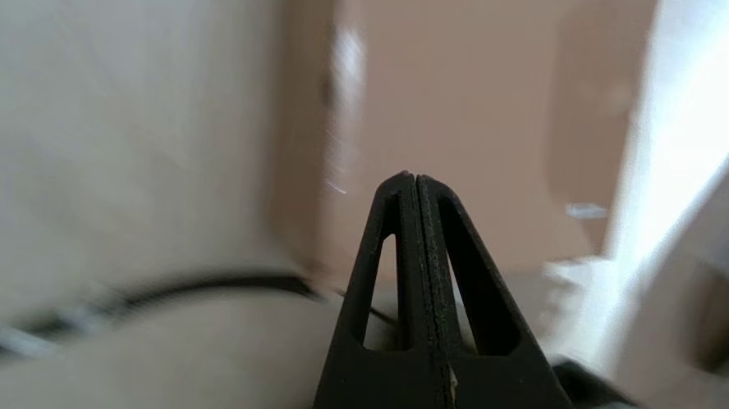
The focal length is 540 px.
<question>What distance separates the box at (478, 88) from the camera, in cm?</question>
<answer>approx. 47.0cm</answer>
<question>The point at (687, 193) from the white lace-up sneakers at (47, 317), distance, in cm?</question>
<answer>not in the image</answer>
